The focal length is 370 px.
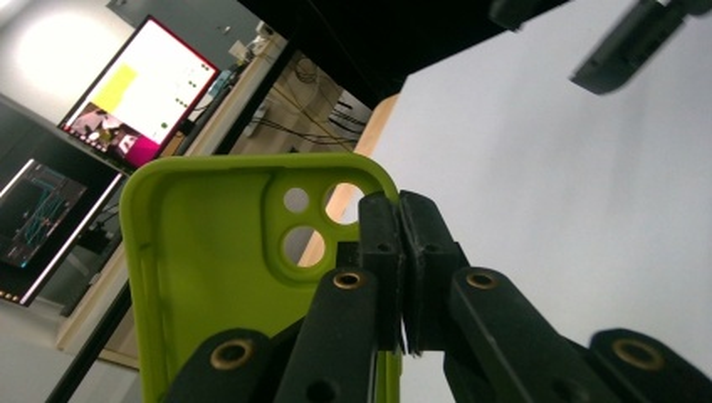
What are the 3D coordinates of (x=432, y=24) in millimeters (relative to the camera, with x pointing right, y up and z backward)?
(307, 719, -1478)

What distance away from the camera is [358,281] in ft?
0.236

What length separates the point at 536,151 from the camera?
1.082ft

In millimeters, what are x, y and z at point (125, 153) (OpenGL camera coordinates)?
(-1014, 206, -1581)

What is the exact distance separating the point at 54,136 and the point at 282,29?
1.013 meters

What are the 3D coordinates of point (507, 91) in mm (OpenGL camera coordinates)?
(168, 122, -404)

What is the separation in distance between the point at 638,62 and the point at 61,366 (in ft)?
4.938

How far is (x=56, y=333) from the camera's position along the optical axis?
125.1cm

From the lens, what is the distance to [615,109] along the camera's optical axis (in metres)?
0.293

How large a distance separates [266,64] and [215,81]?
414mm

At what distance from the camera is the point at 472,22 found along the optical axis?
1.379 m

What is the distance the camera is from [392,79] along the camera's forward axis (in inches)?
60.41

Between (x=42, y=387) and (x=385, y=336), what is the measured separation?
146.6 centimetres

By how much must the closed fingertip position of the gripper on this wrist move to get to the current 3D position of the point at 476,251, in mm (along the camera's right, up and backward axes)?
(95, -37, -205)

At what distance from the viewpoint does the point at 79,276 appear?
1748 mm

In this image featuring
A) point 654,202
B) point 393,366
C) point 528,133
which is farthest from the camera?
point 528,133

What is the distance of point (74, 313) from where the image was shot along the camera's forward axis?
48.65 inches

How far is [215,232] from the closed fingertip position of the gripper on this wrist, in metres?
0.055

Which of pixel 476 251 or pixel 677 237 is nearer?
pixel 677 237

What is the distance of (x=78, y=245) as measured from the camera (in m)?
1.557

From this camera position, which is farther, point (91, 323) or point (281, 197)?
point (91, 323)

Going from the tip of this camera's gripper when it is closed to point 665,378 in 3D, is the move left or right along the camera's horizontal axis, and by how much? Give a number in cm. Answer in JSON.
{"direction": "right", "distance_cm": 3.3}

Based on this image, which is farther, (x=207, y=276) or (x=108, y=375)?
(x=108, y=375)

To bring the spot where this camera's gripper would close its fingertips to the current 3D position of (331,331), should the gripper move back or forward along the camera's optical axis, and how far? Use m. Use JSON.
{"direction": "back", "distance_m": 0.055}

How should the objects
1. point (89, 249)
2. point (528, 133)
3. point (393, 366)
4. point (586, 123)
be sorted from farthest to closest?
point (89, 249) → point (528, 133) → point (586, 123) → point (393, 366)

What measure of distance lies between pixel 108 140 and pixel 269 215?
1.780 metres
